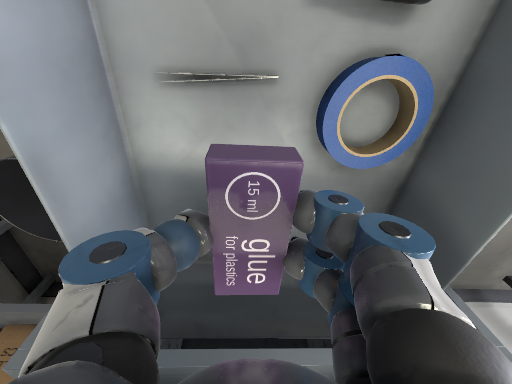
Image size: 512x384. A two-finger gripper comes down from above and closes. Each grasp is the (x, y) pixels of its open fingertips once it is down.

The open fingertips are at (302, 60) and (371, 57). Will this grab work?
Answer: No

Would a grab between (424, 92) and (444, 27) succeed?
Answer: No

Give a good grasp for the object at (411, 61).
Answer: [[381, 93], [409, 47]]

